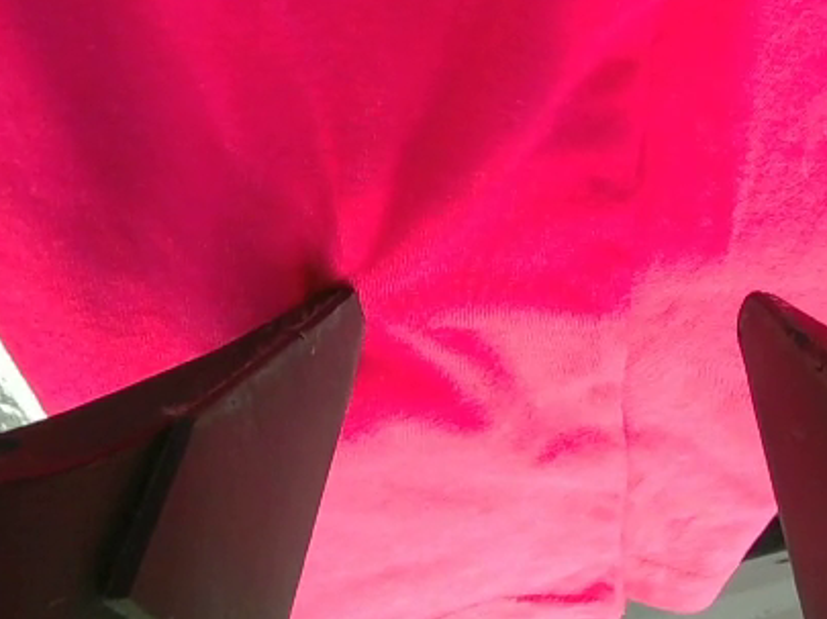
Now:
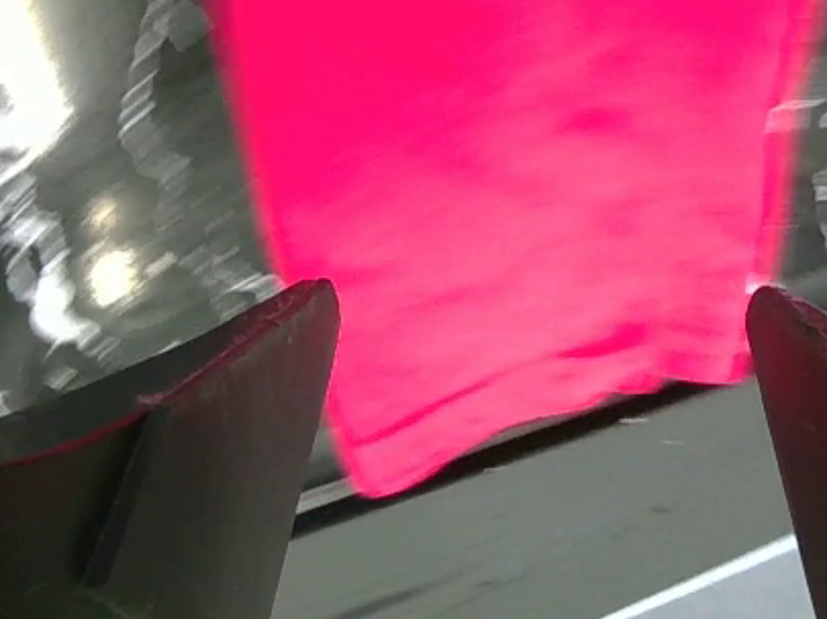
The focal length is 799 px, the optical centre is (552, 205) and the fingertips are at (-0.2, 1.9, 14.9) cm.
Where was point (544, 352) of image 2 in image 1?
[495, 595]
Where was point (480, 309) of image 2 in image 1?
[421, 582]
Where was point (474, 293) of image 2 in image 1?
[415, 570]
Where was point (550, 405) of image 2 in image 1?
out of view
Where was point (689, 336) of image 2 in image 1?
[670, 577]
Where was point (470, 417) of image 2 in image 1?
out of view
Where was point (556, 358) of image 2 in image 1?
[509, 600]
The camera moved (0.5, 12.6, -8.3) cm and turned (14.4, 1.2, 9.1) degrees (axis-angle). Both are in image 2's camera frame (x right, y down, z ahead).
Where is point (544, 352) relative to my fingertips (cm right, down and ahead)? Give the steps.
Same point in image 1: (495, 595)
Lens distortion: small
Corrected for the turn = (495, 595) rotated by (-14.4, -1.2, -9.1) degrees = (558, 892)
Disparity in y = 892 - 352 = 540 px
Pixels from centre = 892 - 205 = 687 px
Depth = (focal length * move down - pixels from centre * move ahead) / disparity = (799 * 12.6 - 687 * (-8.3)) / 540 = (10067.4 - (-5702.1)) / 540 = 15769.5 / 540 = 29.2 cm
Right of the camera = (x - centre x) * depth / focal length = (544 - 552) * 29.2 / 799 = -0.3 cm
Down from the camera = (y - centre y) * depth / focal length = (352 - 205) * 29.2 / 799 = 5.4 cm
Offset = (right, down, depth) - fingertips = (-0.3, 5.4, 29.2) - (-0.2, 1.9, 14.9) = (-0.1, 3.5, 14.3) cm
Is that point where the fingertips would close? no
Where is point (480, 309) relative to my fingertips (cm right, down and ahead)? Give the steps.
Same point in image 1: (421, 582)
Lens distortion: small
Corrected for the turn = (421, 582) rotated by (-14.4, -1.2, -9.1) degrees = (469, 891)
Disparity in y = 891 - 309 = 582 px
Pixels from centre = 891 - 205 = 686 px
Depth = (focal length * move down - pixels from centre * move ahead) / disparity = (799 * 12.6 - 686 * (-8.3)) / 582 = (10067.4 - (-5693.8)) / 582 = 15761.2 / 582 = 27.1 cm
Right of the camera = (x - centre x) * depth / focal length = (480 - 552) * 27.1 / 799 = -2.4 cm
Down from the camera = (y - centre y) * depth / focal length = (309 - 205) * 27.1 / 799 = 3.5 cm
Offset = (right, down, depth) - fingertips = (-2.4, 3.5, 27.1) - (-0.2, 1.9, 14.9) = (-2.2, 1.6, 12.2) cm
Is that point where the fingertips would close? no
